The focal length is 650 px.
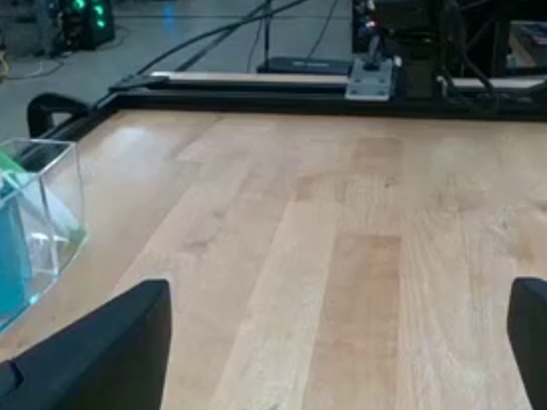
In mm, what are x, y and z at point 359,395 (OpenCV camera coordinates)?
(44, 98, 335)

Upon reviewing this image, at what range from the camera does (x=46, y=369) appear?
73mm

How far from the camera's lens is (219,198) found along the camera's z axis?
55.6cm

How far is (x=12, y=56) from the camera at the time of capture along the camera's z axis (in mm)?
4604

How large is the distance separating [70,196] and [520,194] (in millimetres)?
389

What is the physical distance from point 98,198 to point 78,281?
135 mm

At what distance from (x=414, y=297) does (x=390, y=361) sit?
67 mm

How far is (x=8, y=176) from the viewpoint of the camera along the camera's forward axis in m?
0.406

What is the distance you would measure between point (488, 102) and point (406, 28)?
0.402 feet

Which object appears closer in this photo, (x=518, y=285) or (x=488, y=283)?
(x=518, y=285)

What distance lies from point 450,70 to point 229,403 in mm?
542

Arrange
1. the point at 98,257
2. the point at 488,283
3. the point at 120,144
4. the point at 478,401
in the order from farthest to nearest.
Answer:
the point at 120,144 → the point at 98,257 → the point at 488,283 → the point at 478,401

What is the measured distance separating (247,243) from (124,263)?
0.297 ft

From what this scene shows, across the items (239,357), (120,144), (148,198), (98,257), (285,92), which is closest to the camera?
(239,357)

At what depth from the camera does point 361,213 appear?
52.0cm

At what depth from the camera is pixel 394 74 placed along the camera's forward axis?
2.598 feet

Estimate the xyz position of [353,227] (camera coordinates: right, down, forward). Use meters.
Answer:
(0.061, 0.017, 0.500)

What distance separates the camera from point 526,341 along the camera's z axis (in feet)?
0.330

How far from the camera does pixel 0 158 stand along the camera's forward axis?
1.346ft

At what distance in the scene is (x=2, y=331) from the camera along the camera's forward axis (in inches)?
15.48

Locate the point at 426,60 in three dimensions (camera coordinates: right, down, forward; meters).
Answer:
(0.170, -0.160, 0.709)

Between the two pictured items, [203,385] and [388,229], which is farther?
[388,229]
